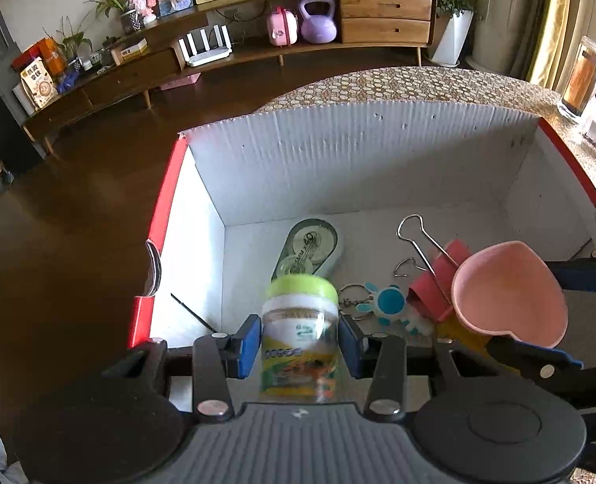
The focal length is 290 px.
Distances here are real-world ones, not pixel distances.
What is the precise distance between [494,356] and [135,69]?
1714 mm

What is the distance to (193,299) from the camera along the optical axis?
0.547 ft

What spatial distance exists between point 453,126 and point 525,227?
120 mm

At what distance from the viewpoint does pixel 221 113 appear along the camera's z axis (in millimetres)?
1287

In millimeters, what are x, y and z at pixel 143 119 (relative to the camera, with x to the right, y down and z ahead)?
(-864, -696, 1383)

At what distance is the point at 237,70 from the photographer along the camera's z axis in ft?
4.969

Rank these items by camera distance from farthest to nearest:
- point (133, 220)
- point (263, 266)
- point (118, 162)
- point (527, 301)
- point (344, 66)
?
1. point (344, 66)
2. point (118, 162)
3. point (133, 220)
4. point (263, 266)
5. point (527, 301)

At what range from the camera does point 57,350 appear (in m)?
0.751

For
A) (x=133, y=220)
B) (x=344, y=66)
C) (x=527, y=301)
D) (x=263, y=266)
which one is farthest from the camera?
(x=344, y=66)

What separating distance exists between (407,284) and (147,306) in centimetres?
17.9

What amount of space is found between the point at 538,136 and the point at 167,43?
1610 mm

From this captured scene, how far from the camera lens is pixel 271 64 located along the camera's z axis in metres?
1.493

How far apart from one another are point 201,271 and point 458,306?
0.160m

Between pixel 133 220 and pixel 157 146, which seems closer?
pixel 133 220

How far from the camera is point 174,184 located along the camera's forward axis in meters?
0.155

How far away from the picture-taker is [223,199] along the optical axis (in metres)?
0.229

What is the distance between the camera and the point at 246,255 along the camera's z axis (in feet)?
0.796

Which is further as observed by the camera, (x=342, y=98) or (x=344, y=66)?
(x=344, y=66)

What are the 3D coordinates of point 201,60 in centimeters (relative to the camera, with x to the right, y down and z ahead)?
(-50.9, -96.4, 128.4)

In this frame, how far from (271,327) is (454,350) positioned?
0.292 feet

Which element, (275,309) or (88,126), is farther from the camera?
(88,126)

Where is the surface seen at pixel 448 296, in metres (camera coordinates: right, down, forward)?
(0.093, 0.033, 0.163)

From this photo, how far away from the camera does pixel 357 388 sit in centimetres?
17.7
